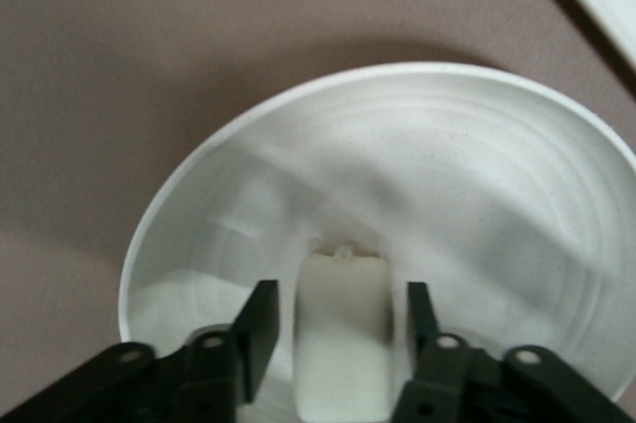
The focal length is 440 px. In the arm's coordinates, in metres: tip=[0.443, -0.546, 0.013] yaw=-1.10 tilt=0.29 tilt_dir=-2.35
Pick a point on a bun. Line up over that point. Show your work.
Bun: pixel (341, 332)
Going straight down, the gripper lands at: (341, 322)
Error right in the picture ≈ 0.000 m
Error up in the picture ≈ 0.008 m, ignoring height (the point only appears below the landing spot because of the viewpoint)
Picture right, in the arm's axes = (cos(yaw), sin(yaw)) = (cos(-1.10), sin(-1.10)) = (0.454, -0.891)
Picture up, in the arm's axes = (-sin(yaw), cos(yaw)) = (0.891, 0.454)
Move = error right × picture right + error up × picture up = 0.000 × (0.454, -0.891) + 0.008 × (0.891, 0.454) = (0.007, 0.004) m
Goal = tip + move = (0.443, -0.546) + (0.007, 0.004) = (0.450, -0.542) m
Length of the move = √(0.007² + 0.004²) = 0.008 m
Lined up before the move (within 0.02 m)? 0.008 < 0.02, so yes
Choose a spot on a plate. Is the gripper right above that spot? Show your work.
Plate: pixel (457, 175)
Going straight down, the gripper lands at: (341, 322)
Error right in the picture ≈ 0.044 m
Error up in the picture ≈ 0.052 m
Picture right, in the arm's axes = (cos(yaw), sin(yaw)) = (cos(-1.10), sin(-1.10)) = (0.454, -0.891)
Picture up, in the arm's axes = (-sin(yaw), cos(yaw)) = (0.891, 0.454)
Move = error right × picture right + error up × picture up = 0.044 × (0.454, -0.891) + 0.052 × (0.891, 0.454) = (0.066, -0.016) m
Goal = tip + move = (0.443, -0.546) + (0.066, -0.016) = (0.509, -0.562) m
Length of the move = √(0.066² + (-0.016)²) = 0.068 m
Lined up (within 0.02 m)? 0.068 ≥ 0.02, so no
